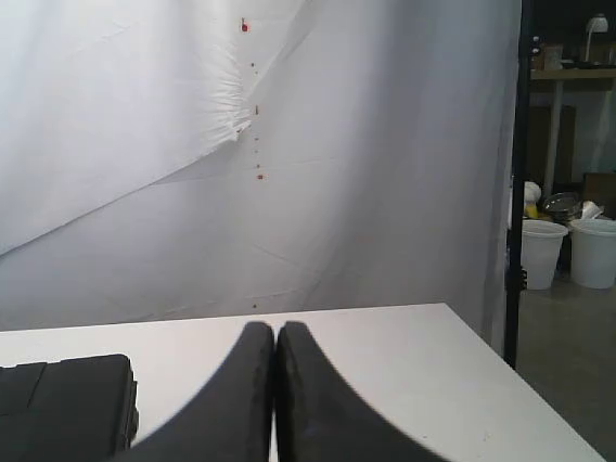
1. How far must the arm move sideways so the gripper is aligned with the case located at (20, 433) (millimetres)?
183 millimetres to the left.
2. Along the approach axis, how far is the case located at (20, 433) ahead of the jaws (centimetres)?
22.6 centimetres.
